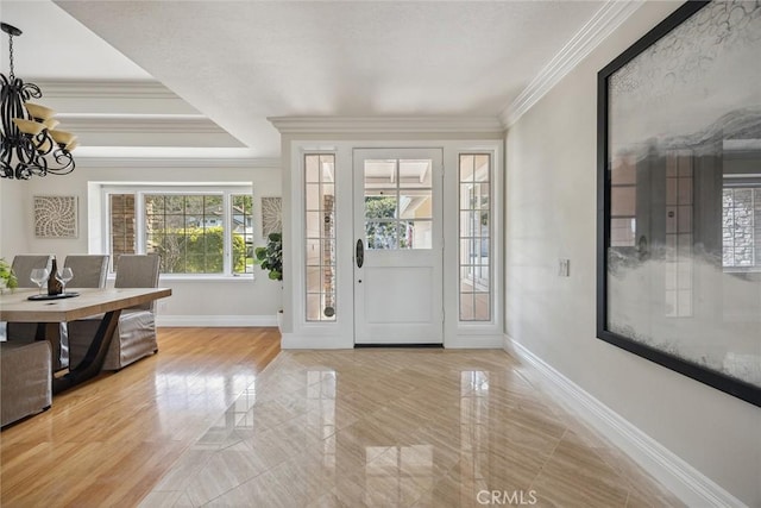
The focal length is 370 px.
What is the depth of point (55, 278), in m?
3.078
